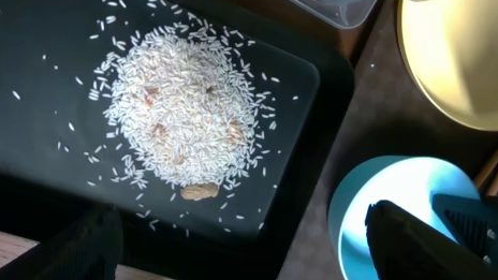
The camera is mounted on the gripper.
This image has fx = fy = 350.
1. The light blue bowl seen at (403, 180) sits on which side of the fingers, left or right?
right
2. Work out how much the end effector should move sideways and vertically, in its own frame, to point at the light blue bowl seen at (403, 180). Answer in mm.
right by 125 and down by 104
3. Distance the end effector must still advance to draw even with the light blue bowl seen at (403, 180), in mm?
142
